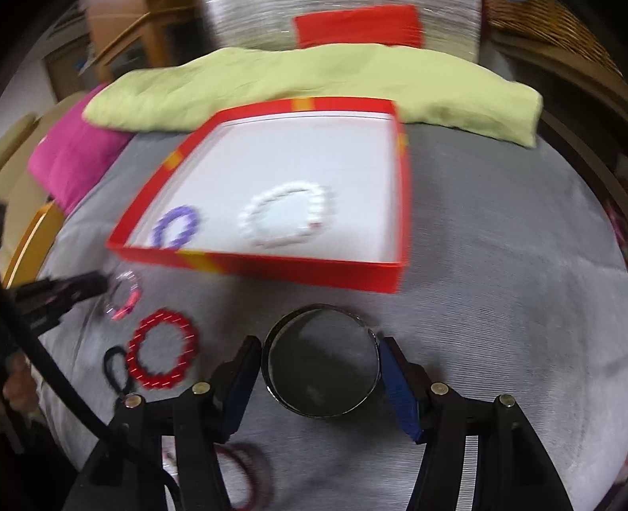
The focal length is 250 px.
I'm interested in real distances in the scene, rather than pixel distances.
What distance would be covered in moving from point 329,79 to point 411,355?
361 millimetres

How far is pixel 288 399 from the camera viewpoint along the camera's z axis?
10.9 cm

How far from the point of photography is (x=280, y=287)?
152mm

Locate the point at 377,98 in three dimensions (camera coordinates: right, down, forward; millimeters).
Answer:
(79, -204, 261)

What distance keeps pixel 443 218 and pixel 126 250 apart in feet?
0.893

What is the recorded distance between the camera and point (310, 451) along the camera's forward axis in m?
0.092

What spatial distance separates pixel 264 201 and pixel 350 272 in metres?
0.102

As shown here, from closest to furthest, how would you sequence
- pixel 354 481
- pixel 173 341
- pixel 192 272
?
1. pixel 354 481
2. pixel 173 341
3. pixel 192 272

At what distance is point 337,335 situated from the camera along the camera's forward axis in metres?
0.127

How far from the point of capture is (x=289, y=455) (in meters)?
0.092

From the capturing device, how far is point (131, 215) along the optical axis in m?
0.208

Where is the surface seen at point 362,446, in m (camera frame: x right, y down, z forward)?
(0.024, 0.093, 0.091)

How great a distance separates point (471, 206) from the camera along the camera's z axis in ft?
0.592

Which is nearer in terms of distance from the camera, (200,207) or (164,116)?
(200,207)

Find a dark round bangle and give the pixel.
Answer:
(321, 363)

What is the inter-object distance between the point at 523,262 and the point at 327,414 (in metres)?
0.181

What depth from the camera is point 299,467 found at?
0.087 meters

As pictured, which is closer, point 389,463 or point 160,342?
point 389,463
